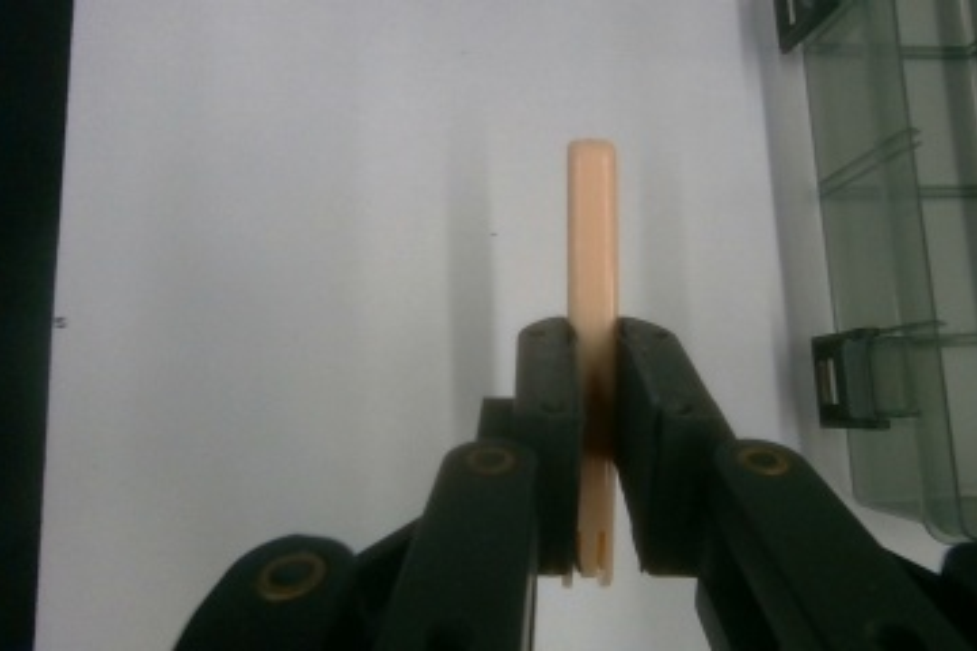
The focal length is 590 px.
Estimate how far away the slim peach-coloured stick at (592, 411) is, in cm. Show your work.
Real size ≈ 6.6 cm
Edge pixels: (592, 142), (592, 576)
Apparent size = 576 - 142 = 434 px
Depth = focal length × real size / apparent size = 590 × 6.6 / 434 = 9.0 cm
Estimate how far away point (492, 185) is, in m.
0.173
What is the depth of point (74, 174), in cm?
15.9
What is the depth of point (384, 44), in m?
0.174
